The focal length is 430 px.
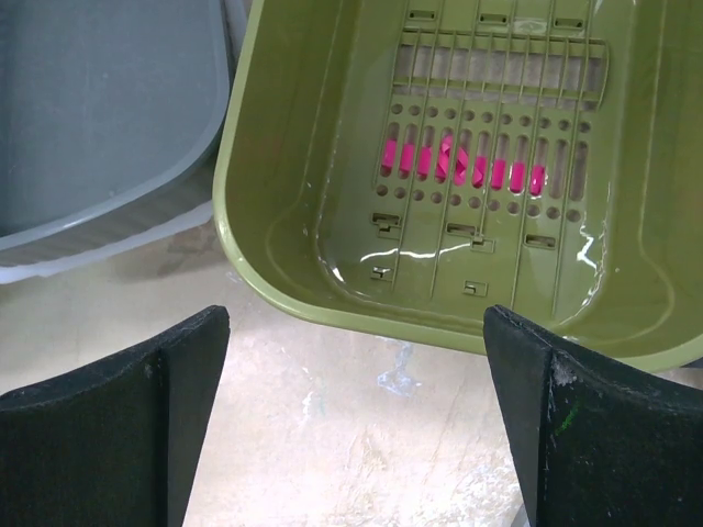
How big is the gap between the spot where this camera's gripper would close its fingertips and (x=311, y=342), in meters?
0.245

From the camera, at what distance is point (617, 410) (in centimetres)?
7.3

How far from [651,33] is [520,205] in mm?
164

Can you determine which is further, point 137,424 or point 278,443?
point 278,443

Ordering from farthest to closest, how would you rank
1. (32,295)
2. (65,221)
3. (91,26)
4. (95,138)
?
1. (32,295)
2. (91,26)
3. (95,138)
4. (65,221)

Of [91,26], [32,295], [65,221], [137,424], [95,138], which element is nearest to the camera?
[137,424]

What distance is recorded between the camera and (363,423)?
14.54 inches

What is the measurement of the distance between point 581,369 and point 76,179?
37.8 centimetres

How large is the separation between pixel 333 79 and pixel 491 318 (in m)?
0.299

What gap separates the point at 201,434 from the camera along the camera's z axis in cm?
12.6

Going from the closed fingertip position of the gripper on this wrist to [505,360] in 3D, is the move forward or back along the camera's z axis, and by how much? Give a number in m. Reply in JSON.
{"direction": "back", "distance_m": 0.021}

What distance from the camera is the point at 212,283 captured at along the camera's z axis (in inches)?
16.11

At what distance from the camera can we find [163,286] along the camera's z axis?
16.41 inches

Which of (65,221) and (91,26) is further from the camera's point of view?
(91,26)

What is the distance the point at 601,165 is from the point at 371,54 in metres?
0.223

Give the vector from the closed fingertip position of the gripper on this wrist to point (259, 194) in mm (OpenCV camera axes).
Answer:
(-61, -63, 123)

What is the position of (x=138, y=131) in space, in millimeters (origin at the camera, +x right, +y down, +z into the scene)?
(-174, -109, 339)

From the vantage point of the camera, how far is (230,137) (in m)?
0.242

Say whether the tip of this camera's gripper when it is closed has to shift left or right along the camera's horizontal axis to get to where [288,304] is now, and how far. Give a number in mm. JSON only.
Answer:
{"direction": "left", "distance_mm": 35}

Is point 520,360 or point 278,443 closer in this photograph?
point 520,360

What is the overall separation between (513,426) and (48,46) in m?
0.490

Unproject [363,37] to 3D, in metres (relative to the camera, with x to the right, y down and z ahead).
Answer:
(0.004, -0.214, 0.396)

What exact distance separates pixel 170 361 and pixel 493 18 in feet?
1.343

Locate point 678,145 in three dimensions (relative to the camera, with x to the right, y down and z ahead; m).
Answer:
(0.211, -0.082, 0.281)

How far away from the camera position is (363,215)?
0.377 metres

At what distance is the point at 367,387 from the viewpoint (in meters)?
0.373

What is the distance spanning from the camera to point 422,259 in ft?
1.196
